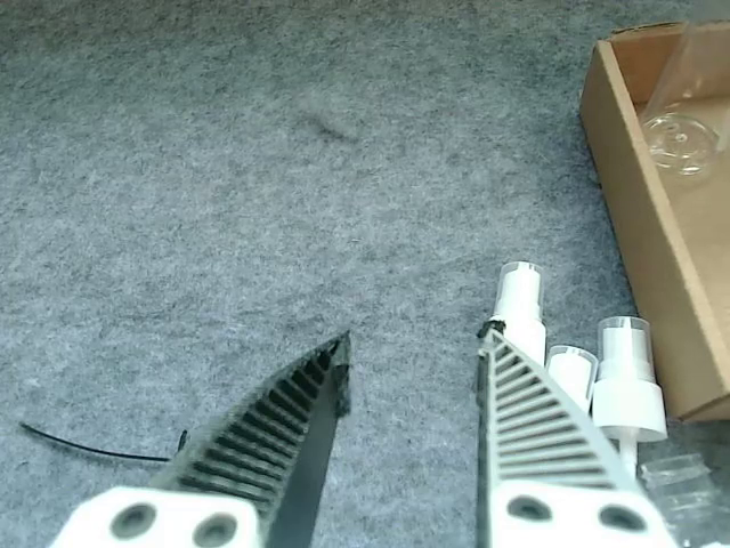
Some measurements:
<question>Of the two, the spot at (720, 521) and the spot at (619, 284), which is closest to the camera?</question>
<answer>Out of the spot at (720, 521) and the spot at (619, 284), closest to the camera is the spot at (720, 521).</answer>
<question>Say the depth of the spot at (543, 412). Give it in inches.</question>
<answer>The picture puts the spot at (543, 412) at a depth of 3.8 inches.</answer>
<question>Please tell me the depth of the spot at (307, 211) as seen from the camera. Give it in inches.</question>
<answer>Along the camera's viewing axis, the spot at (307, 211) is 9.7 inches out.</answer>
<question>From the spot at (720, 521), how far is the spot at (307, 211), in inches?</question>
<answer>Going straight from the spot at (720, 521) to the spot at (307, 211) covers 7.8 inches.</answer>
<question>What's the camera depth reading for the spot at (131, 249), in inches?</question>
<answer>From where the picture was taken, the spot at (131, 249) is about 9.8 inches away.</answer>
